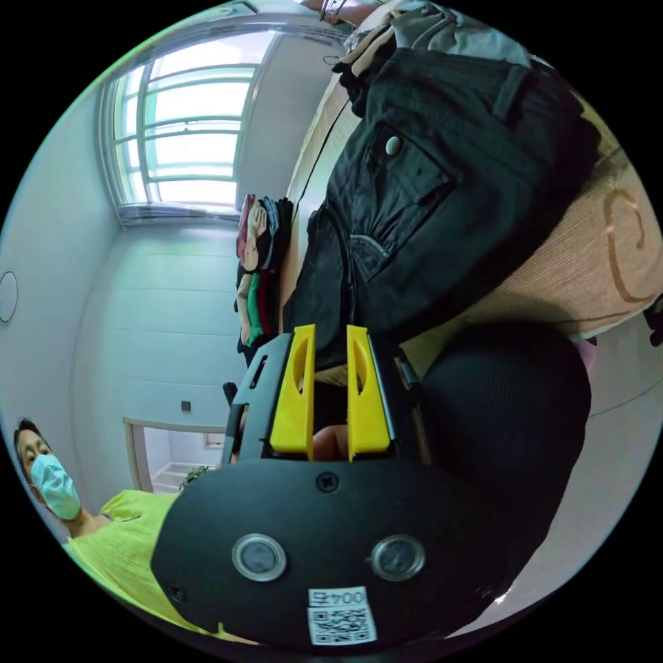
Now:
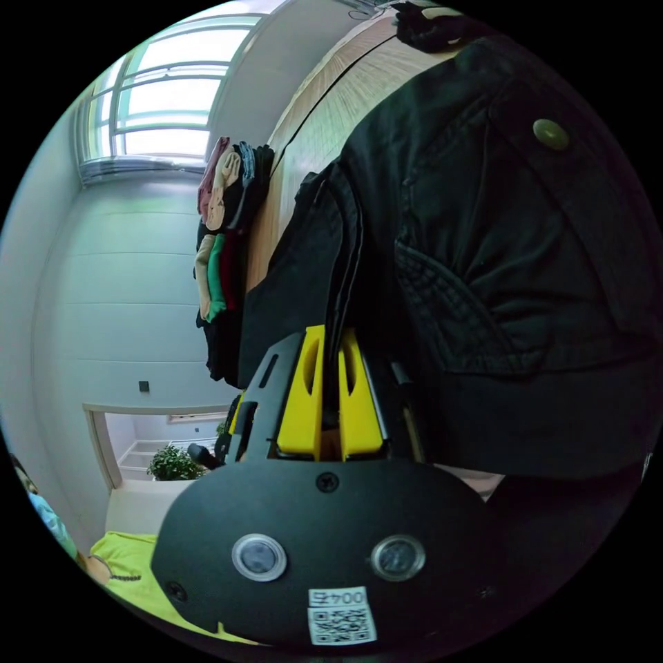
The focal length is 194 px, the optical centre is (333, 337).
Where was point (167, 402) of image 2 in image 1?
[209, 421]
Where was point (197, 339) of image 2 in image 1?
[237, 366]
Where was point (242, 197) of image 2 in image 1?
[271, 243]
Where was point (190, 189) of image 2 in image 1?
[226, 235]
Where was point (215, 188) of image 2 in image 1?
[249, 238]
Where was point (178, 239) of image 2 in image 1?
[219, 280]
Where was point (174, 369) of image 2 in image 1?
[214, 394]
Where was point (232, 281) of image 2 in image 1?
[267, 311]
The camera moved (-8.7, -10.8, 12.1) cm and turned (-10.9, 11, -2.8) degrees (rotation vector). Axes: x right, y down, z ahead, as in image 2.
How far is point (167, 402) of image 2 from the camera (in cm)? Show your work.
Match in image 1: (209, 421)
Lens distortion: too large to triangulate
Estimated depth: about 158.9 cm
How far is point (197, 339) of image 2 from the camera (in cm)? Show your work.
Match in image 1: (237, 366)
Lens distortion: too large to triangulate
Estimated depth: about 183.5 cm
